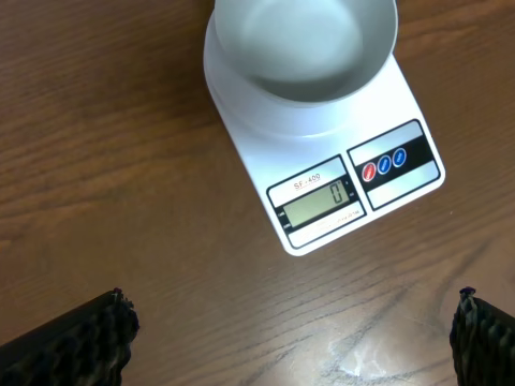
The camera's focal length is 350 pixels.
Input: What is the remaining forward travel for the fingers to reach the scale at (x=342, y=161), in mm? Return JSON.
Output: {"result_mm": 198}
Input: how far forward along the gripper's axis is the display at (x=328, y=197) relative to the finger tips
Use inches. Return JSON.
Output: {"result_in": 7.2}
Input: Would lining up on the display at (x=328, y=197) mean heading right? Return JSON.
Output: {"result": true}
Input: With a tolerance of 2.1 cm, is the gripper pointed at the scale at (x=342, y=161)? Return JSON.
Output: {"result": false}
